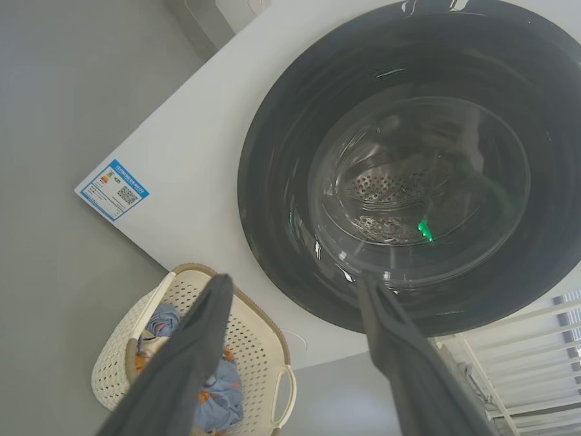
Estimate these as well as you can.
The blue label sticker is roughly 6.5 centimetres across.
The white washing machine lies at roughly 44.0 centimetres from the camera.
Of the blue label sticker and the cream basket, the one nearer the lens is the blue label sticker.
